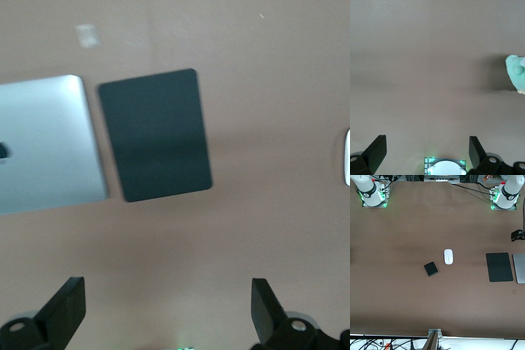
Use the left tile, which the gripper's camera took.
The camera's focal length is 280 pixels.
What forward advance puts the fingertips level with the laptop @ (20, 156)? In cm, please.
Approximately 30.7 cm.

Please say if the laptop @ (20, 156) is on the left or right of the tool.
That's left.

